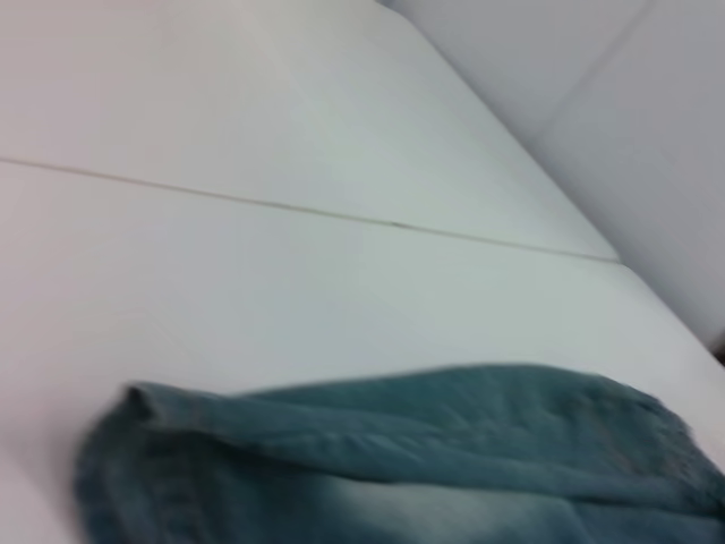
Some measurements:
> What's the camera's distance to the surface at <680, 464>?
I'd say 526 mm.
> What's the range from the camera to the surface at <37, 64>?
Looks like 444 mm.
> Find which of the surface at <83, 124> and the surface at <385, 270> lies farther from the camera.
The surface at <385, 270> sits farther back.
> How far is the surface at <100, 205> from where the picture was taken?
I'd estimate 382 mm.
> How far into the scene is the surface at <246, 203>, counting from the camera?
Around 470 mm.
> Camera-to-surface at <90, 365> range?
The depth is 302 mm.
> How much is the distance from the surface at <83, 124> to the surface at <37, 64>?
Roughly 58 mm.
